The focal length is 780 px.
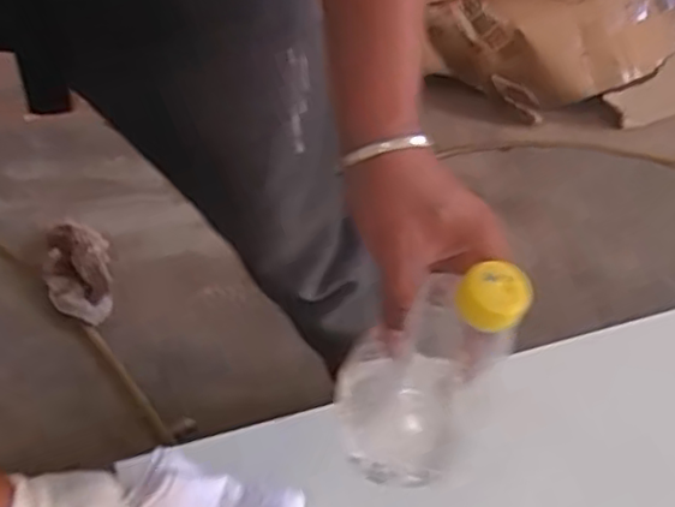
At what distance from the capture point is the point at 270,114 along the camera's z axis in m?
0.598

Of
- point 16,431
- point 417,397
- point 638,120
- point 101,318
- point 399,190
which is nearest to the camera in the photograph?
point 399,190

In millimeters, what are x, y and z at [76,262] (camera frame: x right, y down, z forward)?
(-395, 14, 1168)

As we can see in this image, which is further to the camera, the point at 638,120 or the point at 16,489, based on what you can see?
the point at 638,120

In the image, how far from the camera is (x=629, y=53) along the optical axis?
1.702m

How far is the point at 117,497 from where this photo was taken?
560 mm

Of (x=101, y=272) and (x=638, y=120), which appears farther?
(x=638, y=120)

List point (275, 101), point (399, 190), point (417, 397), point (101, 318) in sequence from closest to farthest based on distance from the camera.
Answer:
1. point (399, 190)
2. point (417, 397)
3. point (275, 101)
4. point (101, 318)

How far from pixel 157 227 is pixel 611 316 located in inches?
31.62

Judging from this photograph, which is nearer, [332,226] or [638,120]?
[332,226]

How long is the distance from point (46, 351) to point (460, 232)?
84.9 cm

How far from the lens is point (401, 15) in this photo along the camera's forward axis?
0.446 metres

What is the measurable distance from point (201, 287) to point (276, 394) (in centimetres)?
21.1

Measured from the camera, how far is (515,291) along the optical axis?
0.370 m

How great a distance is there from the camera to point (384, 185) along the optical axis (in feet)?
1.451

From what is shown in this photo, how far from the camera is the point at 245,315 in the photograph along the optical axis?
3.543 ft

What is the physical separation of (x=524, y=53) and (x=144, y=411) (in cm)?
114.8

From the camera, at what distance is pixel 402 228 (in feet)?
1.431

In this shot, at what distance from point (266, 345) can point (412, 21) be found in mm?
670

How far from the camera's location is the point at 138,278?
1.172 meters

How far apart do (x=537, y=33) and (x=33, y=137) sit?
1.082 metres

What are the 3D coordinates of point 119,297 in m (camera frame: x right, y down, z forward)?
(-0.326, 0.065, 1.155)

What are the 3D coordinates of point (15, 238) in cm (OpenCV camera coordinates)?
(-58.6, -2.7, 140.3)
